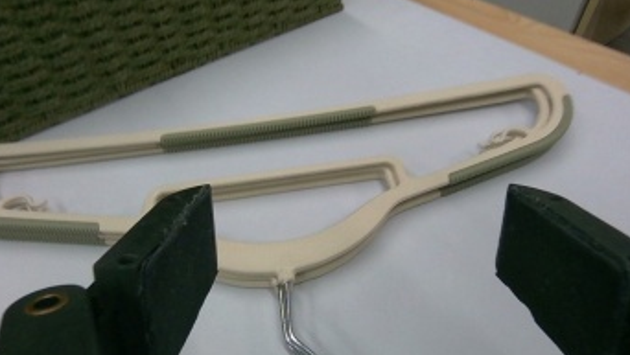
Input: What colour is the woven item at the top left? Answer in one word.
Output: green
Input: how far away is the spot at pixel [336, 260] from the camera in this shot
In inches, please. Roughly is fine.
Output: Approximately 8 inches.
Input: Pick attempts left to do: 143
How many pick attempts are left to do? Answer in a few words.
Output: 143 pick attempts
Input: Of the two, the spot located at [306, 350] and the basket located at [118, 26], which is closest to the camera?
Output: The spot located at [306, 350].
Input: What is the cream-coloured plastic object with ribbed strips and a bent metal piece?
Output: a clothes hanger
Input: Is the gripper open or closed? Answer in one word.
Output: open
